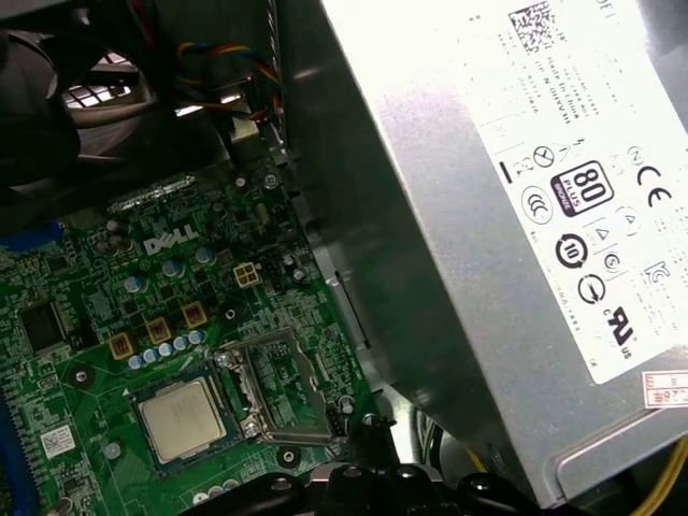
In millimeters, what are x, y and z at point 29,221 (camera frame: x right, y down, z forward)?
(-119, -16, 158)

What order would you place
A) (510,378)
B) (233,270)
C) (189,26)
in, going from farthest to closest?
1. (233,270)
2. (189,26)
3. (510,378)

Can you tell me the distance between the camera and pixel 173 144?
0.149 meters

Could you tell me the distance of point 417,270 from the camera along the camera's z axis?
9.2 centimetres

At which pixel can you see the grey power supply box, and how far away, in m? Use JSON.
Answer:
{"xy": [516, 194], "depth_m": 0.082}

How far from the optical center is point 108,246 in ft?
0.655

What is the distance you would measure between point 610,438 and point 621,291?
0.091ft

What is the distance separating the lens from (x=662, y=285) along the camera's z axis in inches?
3.26

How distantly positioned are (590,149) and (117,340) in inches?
8.00

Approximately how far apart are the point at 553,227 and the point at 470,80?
33 millimetres

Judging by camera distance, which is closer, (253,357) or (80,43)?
(80,43)

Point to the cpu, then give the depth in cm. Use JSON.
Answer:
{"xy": [184, 417], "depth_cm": 19.9}

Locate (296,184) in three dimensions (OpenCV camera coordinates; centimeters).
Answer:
(-2.6, -4.3, 23.1)

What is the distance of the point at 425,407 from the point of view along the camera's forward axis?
144 mm

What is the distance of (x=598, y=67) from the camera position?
0.285 feet

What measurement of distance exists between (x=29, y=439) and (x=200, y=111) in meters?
0.171

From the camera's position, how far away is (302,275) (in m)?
0.208

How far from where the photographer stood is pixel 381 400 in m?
0.224

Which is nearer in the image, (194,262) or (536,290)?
(536,290)
